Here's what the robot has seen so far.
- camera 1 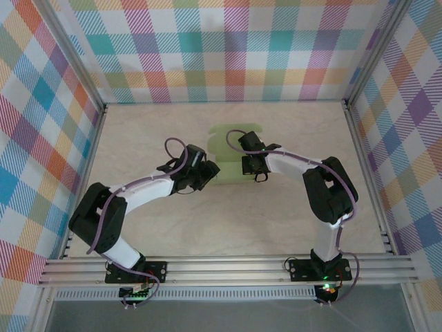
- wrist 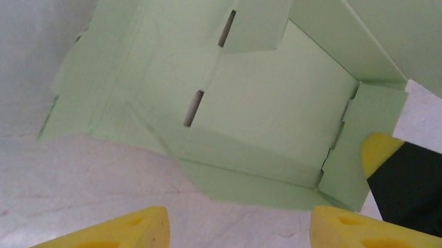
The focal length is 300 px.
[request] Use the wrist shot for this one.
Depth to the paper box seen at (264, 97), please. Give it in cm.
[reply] approximately 18.7 centimeters
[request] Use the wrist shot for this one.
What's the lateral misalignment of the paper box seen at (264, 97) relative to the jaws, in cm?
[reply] 1.7 centimeters to the right
